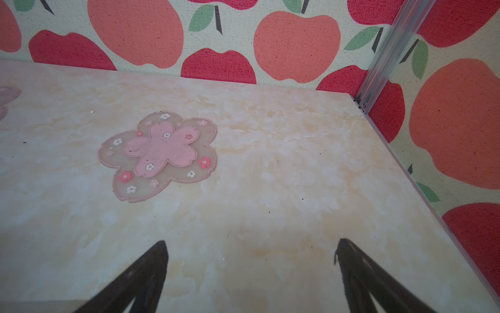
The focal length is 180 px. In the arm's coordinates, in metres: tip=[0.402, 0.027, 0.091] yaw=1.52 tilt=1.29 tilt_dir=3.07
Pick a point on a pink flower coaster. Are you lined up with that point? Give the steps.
Pink flower coaster: pixel (157, 153)
Spot straight below the gripper: (242, 288)
Error right in the image ~ -0.123 m
Error up in the image ~ 0.136 m
Image right, in the arm's axes = (cos(yaw), sin(yaw)) = (cos(1.52), sin(1.52)) = (0.051, 0.999)
Image up, in the arm's axes = (-sin(yaw), cos(yaw)) = (-0.999, 0.051)
Move = error right * image right + error up * image up = -0.123 * (0.051, 0.999) + 0.136 * (-0.999, 0.051) = (-0.142, -0.116) m
Target = tip + move = (0.402, 0.027) + (-0.142, -0.116) = (0.260, -0.089) m
Length of the move = sqrt((-0.142)**2 + (-0.116)**2) = 0.183 m
Lined up (within 0.02 m)? 0.183 >= 0.02, so no
